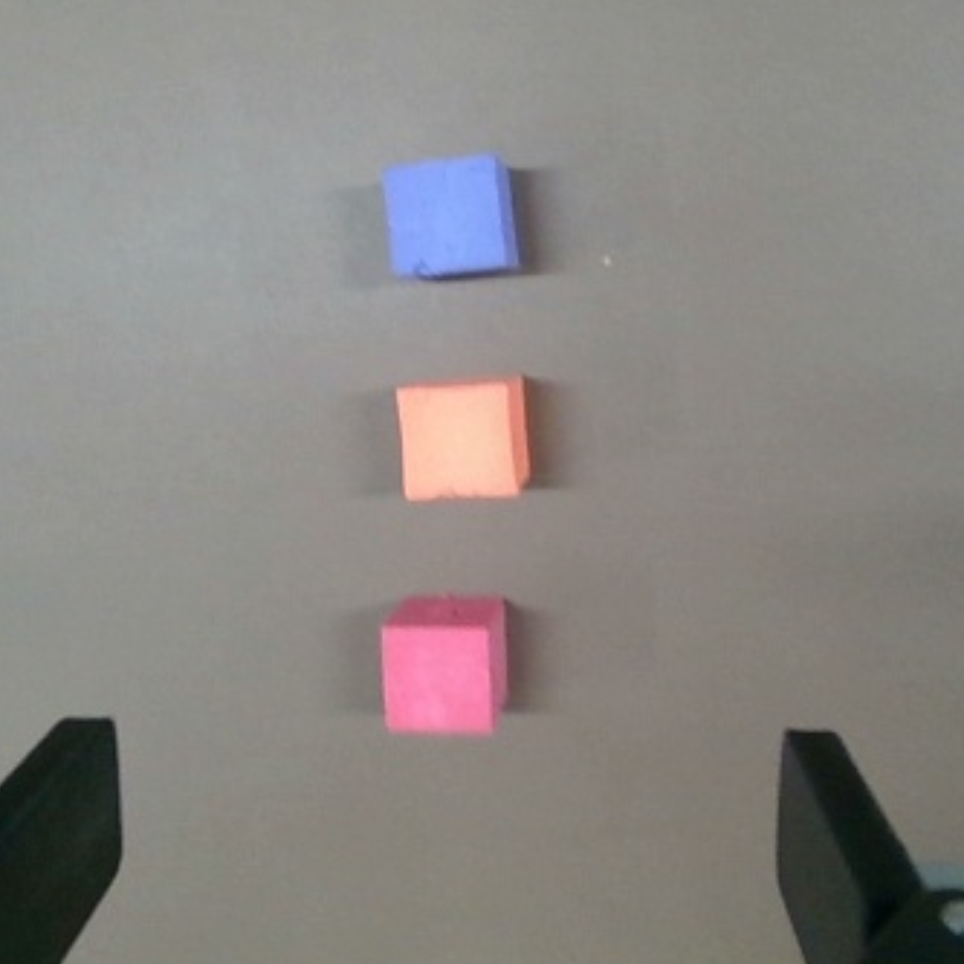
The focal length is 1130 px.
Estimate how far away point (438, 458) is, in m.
0.598
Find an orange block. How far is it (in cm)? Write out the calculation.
Location: (464, 429)
Opposite edges: (402, 442), (524, 436)
Size in the image = √((524 − 402)² + (442 − 436)²) = 122 px
Physical size ≈ 6.5 cm
Distance from the camera = focal length × physical size ÷ size in the image = 1130 × 6.5 ÷ 122 = 60.2 cm
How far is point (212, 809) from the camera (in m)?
0.693
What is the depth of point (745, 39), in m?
0.623
